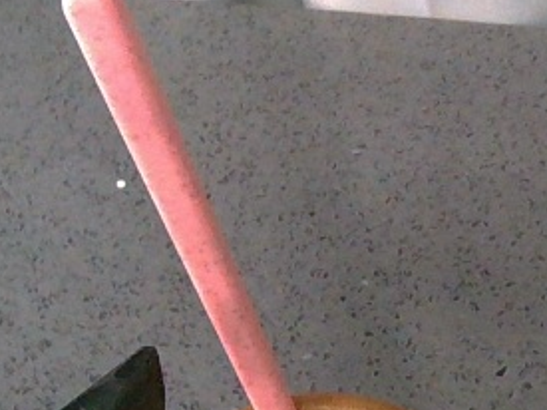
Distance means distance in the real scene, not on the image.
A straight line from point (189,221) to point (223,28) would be 293 millimeters long.
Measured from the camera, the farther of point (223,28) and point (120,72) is point (223,28).
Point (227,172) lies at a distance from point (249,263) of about 49 millimeters.
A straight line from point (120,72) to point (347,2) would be 299 millimeters long.
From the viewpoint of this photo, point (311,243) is 331 millimeters away.
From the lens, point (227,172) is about 362 millimeters away.
